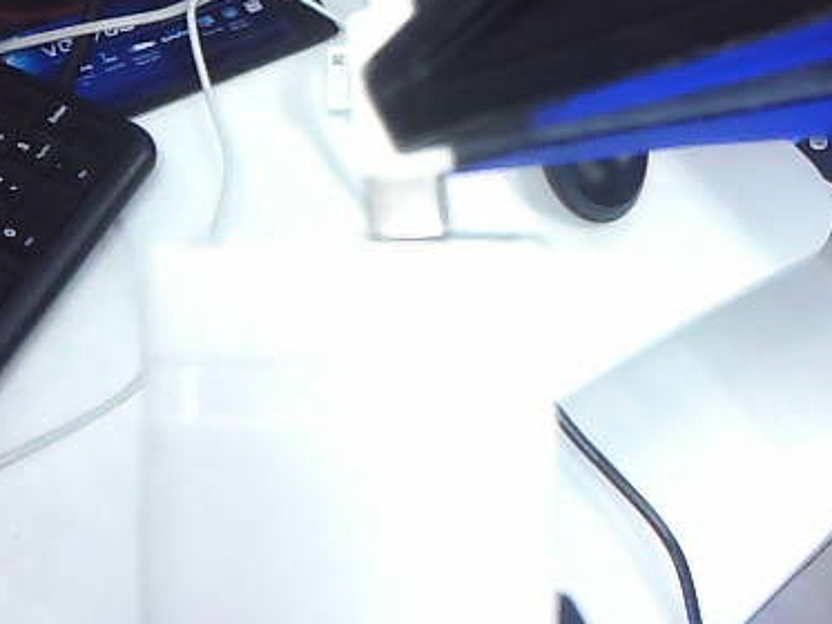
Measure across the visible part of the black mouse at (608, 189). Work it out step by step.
Physical size ≈ 4.4 cm
Opposite edges: (559, 196), (641, 185)
Size in the image = √((641 - 559)² + (196 - 185)²) = 83 px
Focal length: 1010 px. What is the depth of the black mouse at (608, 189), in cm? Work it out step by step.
Distance from the camera = focal length × physical size / size in the image = 1010 × 4.4 / 83 = 53.5 cm
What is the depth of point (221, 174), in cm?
49.6
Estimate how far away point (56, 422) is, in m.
0.42
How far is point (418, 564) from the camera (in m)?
0.09
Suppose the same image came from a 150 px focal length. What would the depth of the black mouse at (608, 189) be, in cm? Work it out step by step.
Distance from the camera = focal length × physical size / size in the image = 150 × 4.4 / 83 = 8.0 cm
